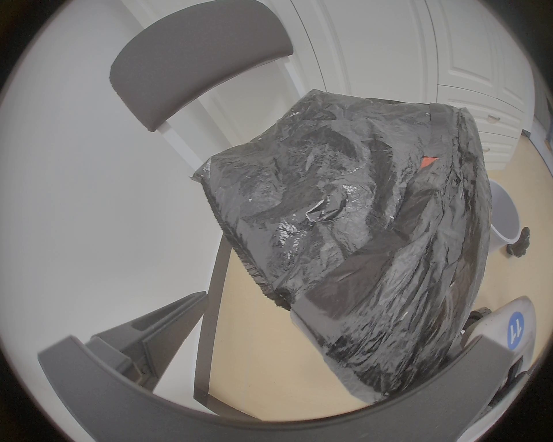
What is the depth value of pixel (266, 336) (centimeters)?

49.6cm.

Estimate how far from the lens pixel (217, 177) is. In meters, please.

0.241m.

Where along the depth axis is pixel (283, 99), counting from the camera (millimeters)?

392mm.

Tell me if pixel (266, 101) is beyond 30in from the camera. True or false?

False.

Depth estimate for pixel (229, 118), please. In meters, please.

0.462m.

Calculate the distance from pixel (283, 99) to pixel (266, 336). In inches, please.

33.4in.

